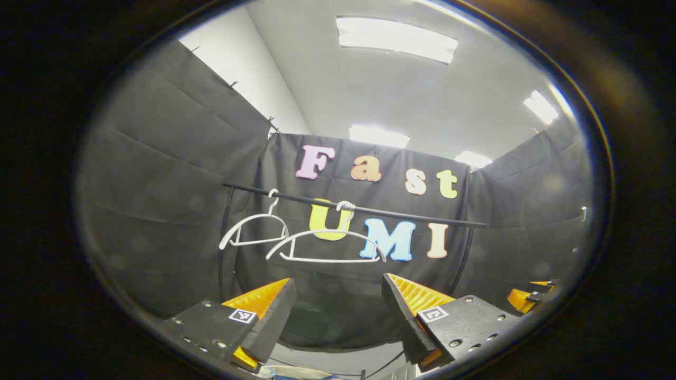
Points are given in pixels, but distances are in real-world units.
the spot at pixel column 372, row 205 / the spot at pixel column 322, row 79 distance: 248.7 cm
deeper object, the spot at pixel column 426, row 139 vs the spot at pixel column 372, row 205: the spot at pixel column 426, row 139
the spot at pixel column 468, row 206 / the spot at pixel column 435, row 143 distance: 279.2 cm
